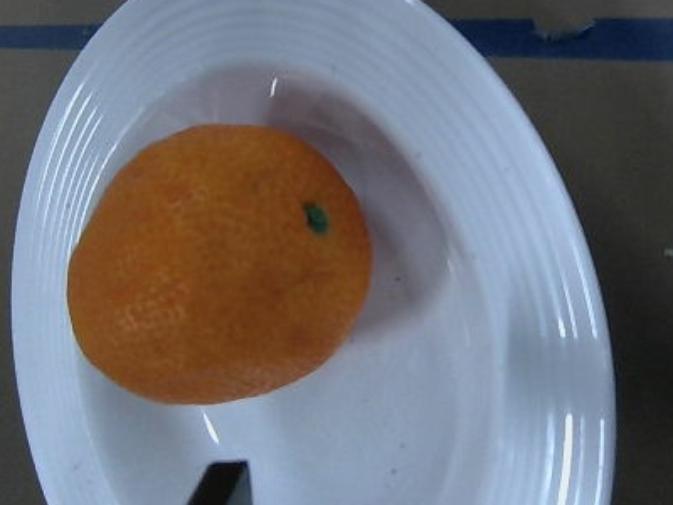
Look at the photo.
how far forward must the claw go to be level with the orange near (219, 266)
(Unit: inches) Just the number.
0.7
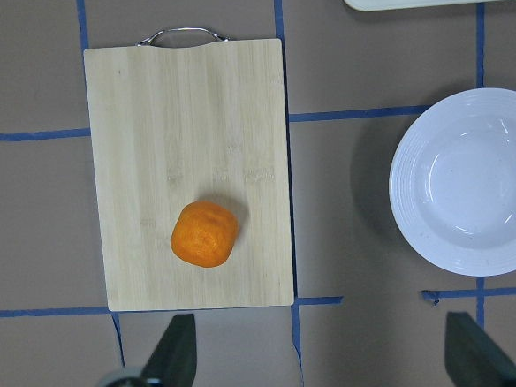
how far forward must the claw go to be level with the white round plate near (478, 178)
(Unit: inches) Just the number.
13.8
